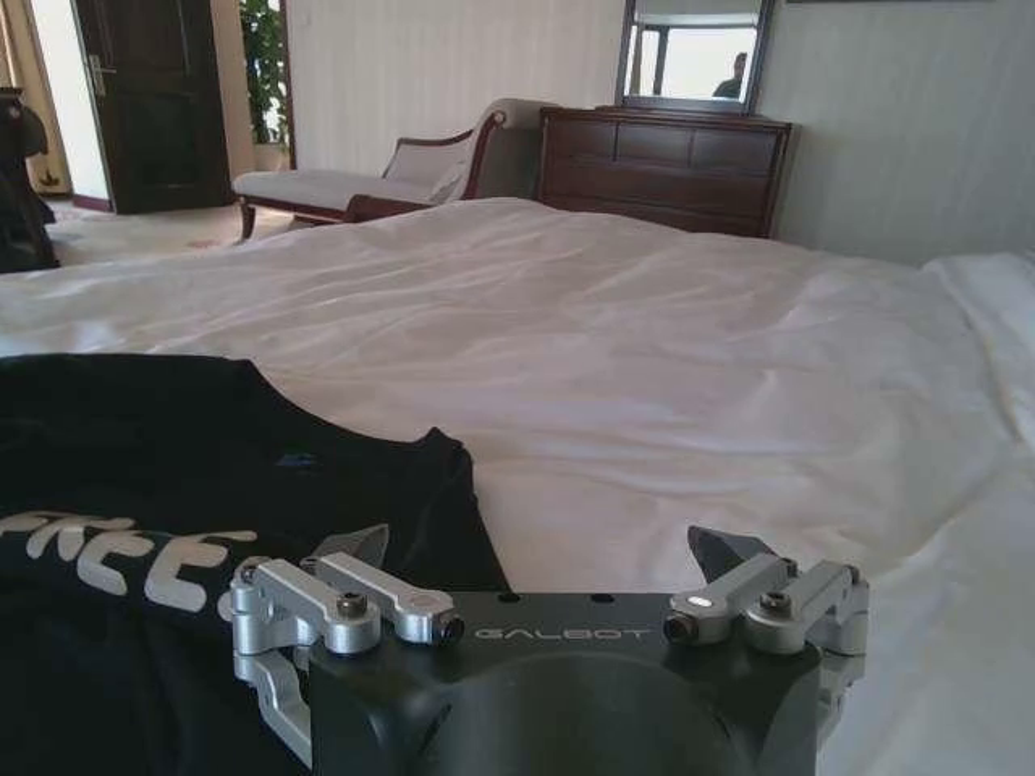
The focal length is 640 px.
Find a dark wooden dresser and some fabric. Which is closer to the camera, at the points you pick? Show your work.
Dark wooden dresser: at (684, 170), depth ~ 282.6 cm
Fabric: at (641, 380), depth ~ 62.3 cm
Compare the depths: 62.3 < 282.6
Closer to the camera: fabric
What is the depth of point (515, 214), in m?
1.526
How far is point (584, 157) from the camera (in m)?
3.023
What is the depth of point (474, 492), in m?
0.445
